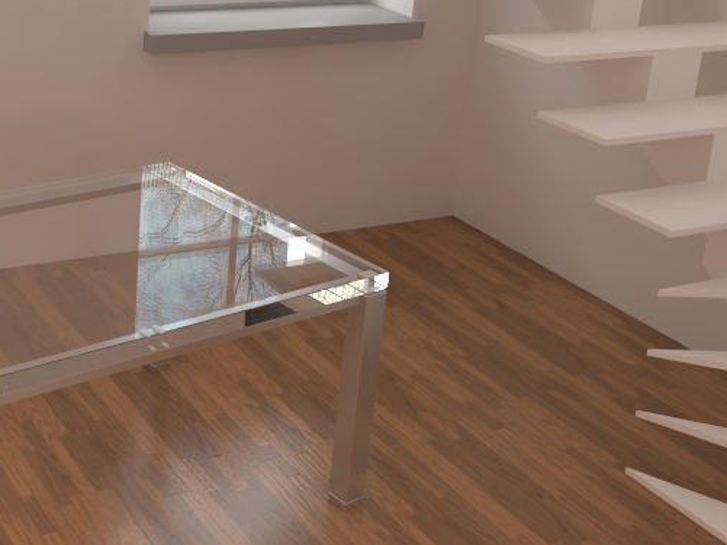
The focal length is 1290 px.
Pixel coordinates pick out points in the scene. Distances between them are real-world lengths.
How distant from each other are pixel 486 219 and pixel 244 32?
1587 millimetres

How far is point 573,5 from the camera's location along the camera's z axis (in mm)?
4516

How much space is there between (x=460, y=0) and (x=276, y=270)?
2.71 m

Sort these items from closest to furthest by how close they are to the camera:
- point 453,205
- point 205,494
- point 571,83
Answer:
point 205,494 → point 571,83 → point 453,205

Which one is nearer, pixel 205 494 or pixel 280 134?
pixel 205 494

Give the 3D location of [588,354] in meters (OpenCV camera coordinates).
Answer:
(0.85, 0.31, 5.09)

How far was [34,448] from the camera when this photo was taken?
4012 millimetres

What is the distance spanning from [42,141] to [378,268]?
1946mm

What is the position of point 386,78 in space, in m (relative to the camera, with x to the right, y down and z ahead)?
(0.11, -0.88, 5.85)

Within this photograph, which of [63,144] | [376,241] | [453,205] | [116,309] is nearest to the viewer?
[116,309]

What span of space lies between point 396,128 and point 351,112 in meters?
0.27

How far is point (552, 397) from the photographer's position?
15.5ft

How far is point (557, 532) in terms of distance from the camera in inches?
155

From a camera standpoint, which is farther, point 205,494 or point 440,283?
point 440,283

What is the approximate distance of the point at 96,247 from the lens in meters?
3.63

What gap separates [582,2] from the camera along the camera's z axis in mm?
4480

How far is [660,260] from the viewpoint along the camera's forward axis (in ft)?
17.4

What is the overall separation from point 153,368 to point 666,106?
197 centimetres

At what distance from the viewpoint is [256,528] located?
12.4 ft

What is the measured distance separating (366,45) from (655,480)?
255 cm

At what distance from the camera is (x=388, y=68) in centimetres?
584

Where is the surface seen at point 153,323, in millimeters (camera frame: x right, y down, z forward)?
(-527, 130, 3211)

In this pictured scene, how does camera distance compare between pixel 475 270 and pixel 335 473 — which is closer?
pixel 335 473
